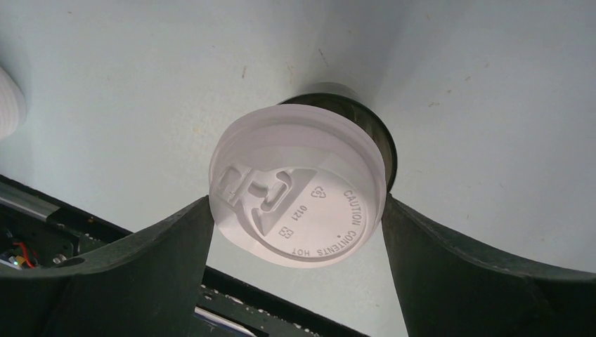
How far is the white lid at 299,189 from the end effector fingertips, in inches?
0.8 in
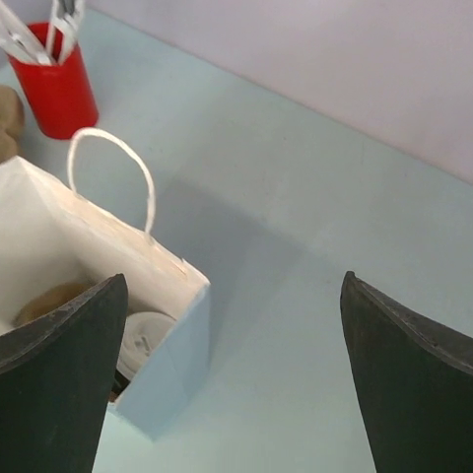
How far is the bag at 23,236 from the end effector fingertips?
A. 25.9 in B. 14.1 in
B
